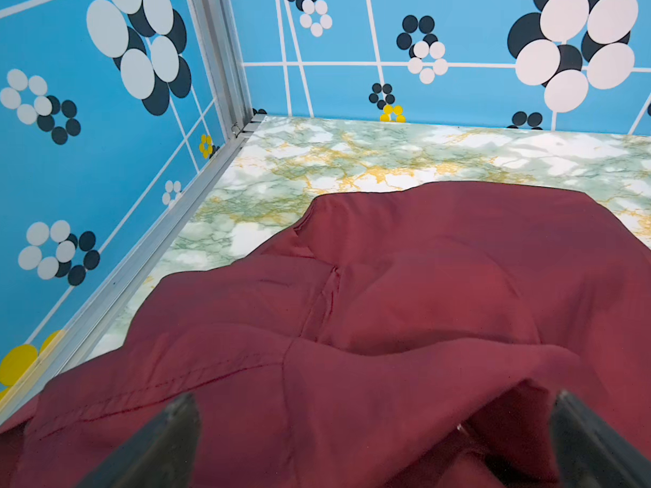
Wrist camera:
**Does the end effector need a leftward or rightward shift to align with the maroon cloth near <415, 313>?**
right

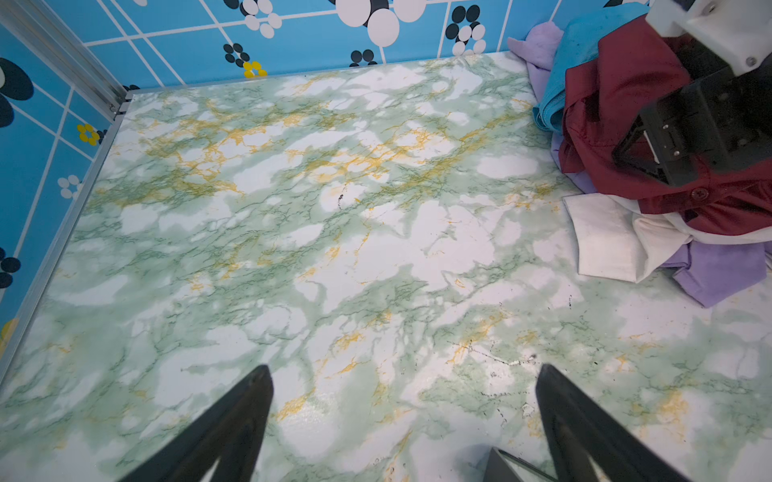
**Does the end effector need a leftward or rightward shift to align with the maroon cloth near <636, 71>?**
right

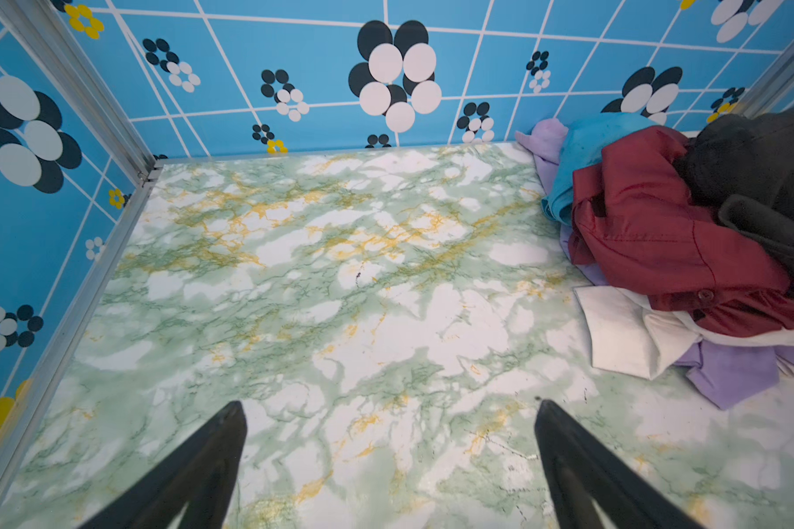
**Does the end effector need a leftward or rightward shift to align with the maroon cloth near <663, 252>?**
right

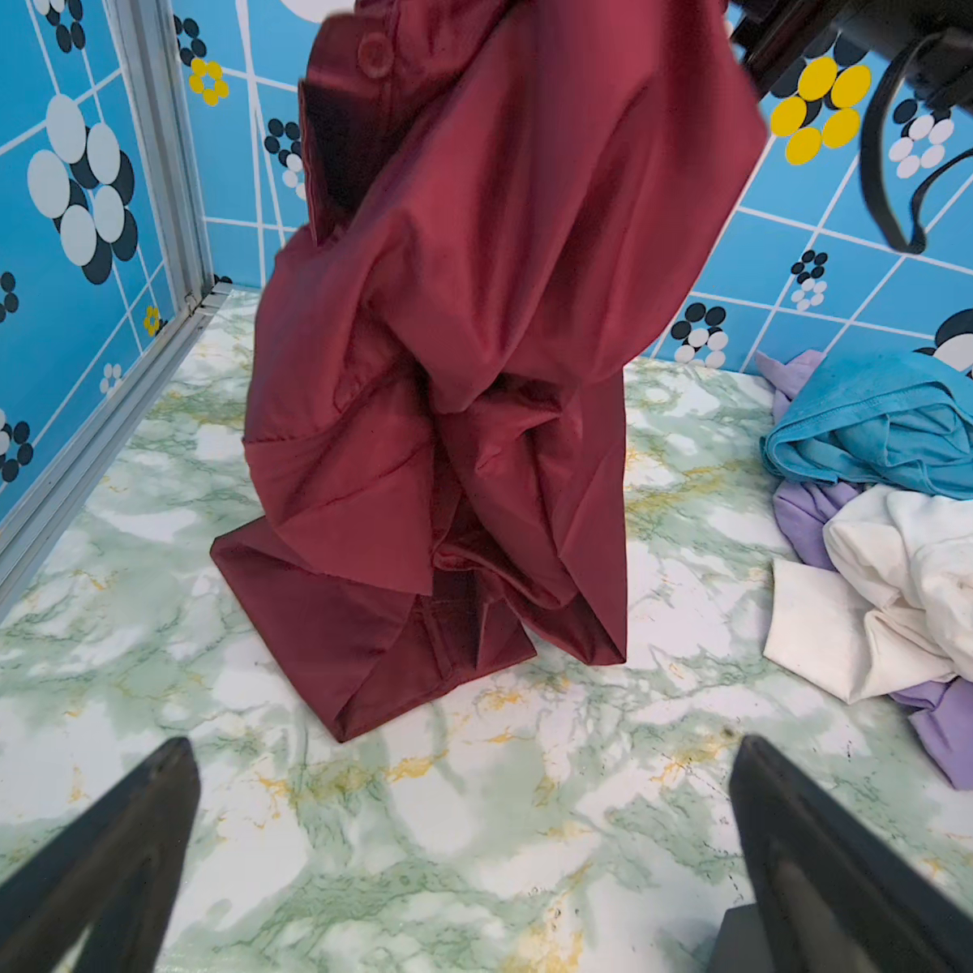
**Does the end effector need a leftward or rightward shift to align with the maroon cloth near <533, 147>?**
right

